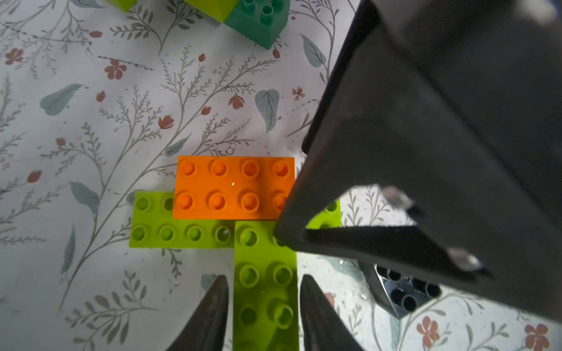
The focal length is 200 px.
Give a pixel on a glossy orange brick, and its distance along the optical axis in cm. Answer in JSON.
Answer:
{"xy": [234, 186], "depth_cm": 10.1}

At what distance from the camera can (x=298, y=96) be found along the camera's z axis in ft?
0.500

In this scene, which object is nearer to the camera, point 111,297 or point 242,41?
point 111,297

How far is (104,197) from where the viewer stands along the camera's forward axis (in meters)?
0.135

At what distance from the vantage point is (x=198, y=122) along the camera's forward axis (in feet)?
0.479

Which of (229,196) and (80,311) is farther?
(80,311)

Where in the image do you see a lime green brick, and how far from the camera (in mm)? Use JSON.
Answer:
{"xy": [264, 274], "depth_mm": 90}

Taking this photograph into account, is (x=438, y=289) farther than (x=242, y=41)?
No

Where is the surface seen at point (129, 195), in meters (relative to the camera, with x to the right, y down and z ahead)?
(-0.095, 0.014, 0.135)

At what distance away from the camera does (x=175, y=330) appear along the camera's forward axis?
121 mm

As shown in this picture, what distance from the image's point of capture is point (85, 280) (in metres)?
0.125

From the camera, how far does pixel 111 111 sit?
0.146m

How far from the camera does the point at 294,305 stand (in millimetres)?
86

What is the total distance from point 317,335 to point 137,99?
0.577 feet

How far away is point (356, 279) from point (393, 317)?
0.032 metres

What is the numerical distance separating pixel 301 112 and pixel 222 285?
0.390 ft

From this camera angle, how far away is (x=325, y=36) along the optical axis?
0.532 feet

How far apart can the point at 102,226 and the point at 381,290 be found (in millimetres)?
182

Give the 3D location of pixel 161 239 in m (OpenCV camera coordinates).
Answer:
(-0.059, 0.035, 0.110)
